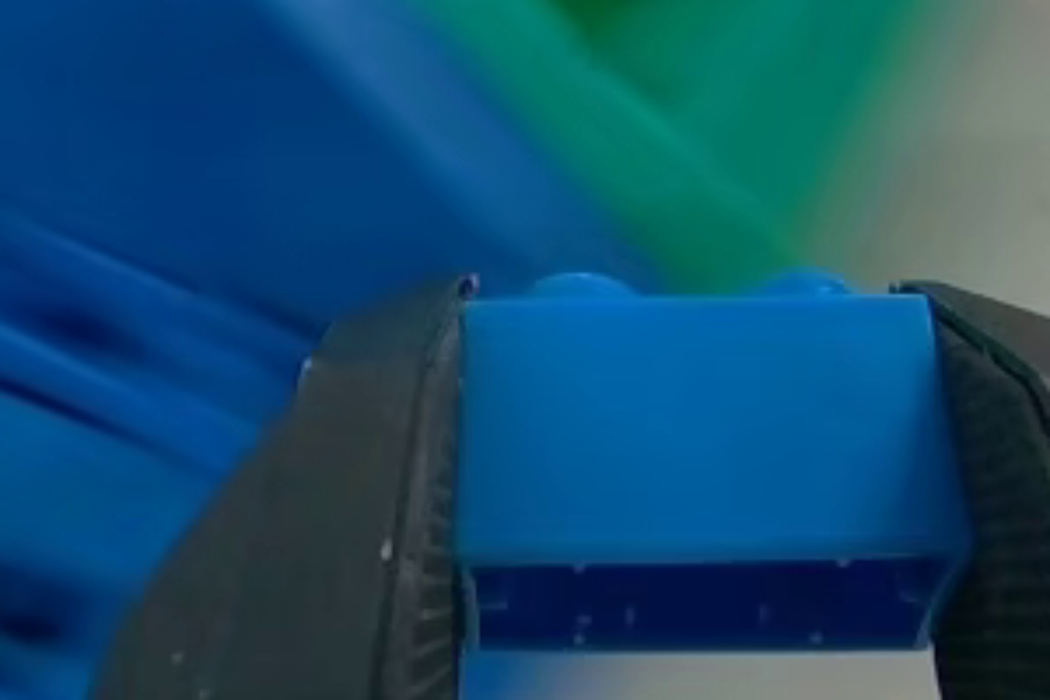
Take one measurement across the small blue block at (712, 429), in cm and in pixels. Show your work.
Physical size ≈ 2.3 cm
Edges: (712, 299), (712, 649)
Size in pixels = 649 − 299 = 350 px
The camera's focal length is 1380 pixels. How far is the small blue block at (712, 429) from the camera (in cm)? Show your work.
Distance = focal length × physical size ÷ size in pixels = 1380 × 2.3 ÷ 350 = 9.1 cm
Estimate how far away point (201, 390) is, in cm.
16.4
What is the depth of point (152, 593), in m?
0.066
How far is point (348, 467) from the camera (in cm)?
7.4
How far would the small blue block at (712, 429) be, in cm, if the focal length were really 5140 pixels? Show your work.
Distance = focal length × physical size ÷ size in pixels = 5140 × 2.3 ÷ 350 = 33.8 cm
